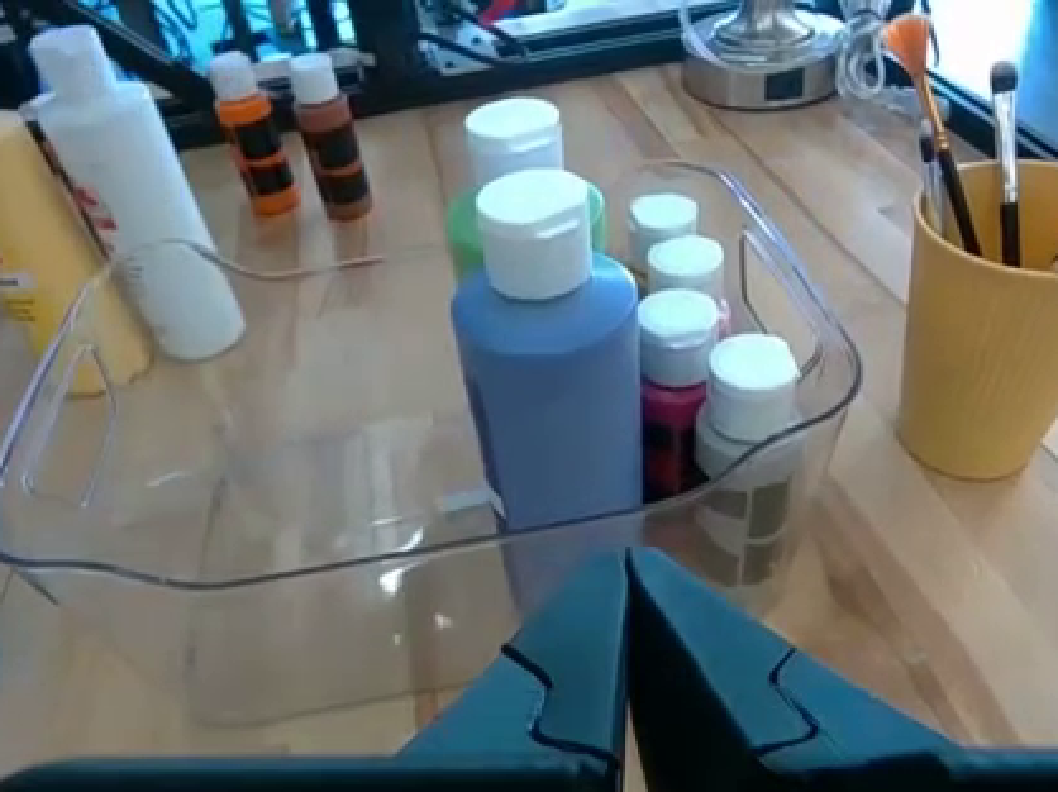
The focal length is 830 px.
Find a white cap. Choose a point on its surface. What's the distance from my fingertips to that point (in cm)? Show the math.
Where the fingertips would meet: pixel (642, 585), depth ≈ 10.9 cm
White cap: pixel (532, 201), depth ≈ 19.4 cm
Ahead = object depth − fingertip depth = 19.4 − 10.9 = 8.5 cm
Right of the fingertips ≈ -1.7 cm
Down from the fingertips ≈ -7.6 cm
Straight-line distance = √(ahead² + right² + down²) = √(8.5² + (-1.7)² + (-7.6)²) = 11.5 cm
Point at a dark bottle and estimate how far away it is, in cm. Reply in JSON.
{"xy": [325, 122], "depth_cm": 51.8}
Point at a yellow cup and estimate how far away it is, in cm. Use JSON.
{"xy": [1011, 327], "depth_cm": 27.7}
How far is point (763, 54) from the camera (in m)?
0.60
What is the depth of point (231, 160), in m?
0.64
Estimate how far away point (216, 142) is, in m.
0.67
